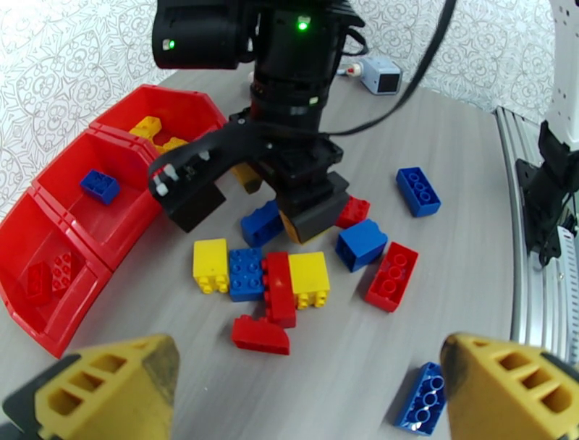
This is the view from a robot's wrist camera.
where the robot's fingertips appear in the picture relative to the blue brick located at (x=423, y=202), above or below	below
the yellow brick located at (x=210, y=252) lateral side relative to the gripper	left
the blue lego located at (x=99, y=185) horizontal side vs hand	left
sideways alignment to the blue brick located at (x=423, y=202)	right: 6 inches
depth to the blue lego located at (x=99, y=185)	13 inches
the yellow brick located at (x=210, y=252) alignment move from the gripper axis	left: 3 inches and down: 3 inches
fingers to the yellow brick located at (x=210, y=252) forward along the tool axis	7 inches
